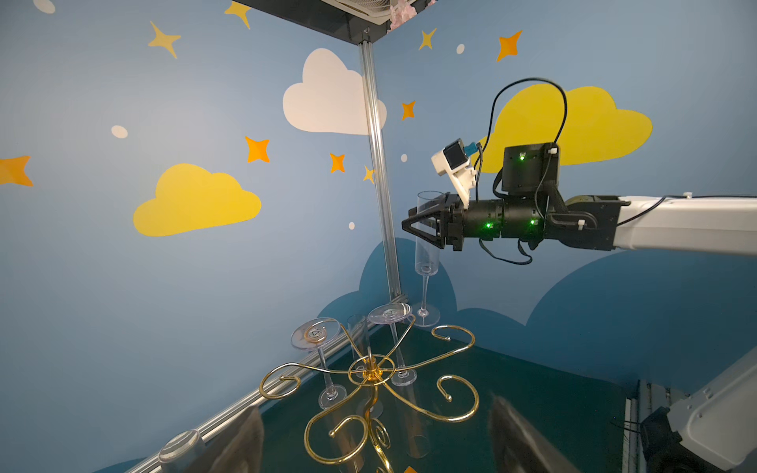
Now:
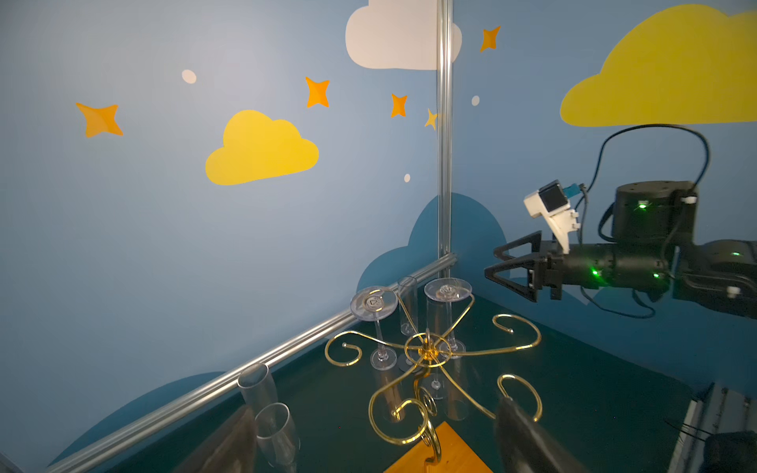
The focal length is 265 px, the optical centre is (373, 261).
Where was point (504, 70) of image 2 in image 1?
[423, 133]
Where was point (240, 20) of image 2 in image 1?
[178, 87]
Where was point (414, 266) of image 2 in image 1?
[368, 311]
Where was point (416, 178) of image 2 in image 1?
[360, 225]
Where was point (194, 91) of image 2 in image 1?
[125, 145]
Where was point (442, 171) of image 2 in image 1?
[384, 219]
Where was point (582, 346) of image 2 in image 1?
[528, 365]
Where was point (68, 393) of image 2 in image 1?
out of view
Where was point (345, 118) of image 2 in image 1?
[287, 172]
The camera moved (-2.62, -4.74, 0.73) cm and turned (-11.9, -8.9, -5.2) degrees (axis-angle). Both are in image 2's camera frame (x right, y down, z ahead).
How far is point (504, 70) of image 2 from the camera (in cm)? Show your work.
Same point in image 1: (423, 133)
Lens distortion: small, but non-square pixels can throw off triangulation
Estimated depth ≈ 69.6 cm
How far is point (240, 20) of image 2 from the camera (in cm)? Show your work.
Same point in image 1: (178, 87)
Lens distortion: small, but non-square pixels can throw off triangulation
Estimated depth ≈ 49.4 cm
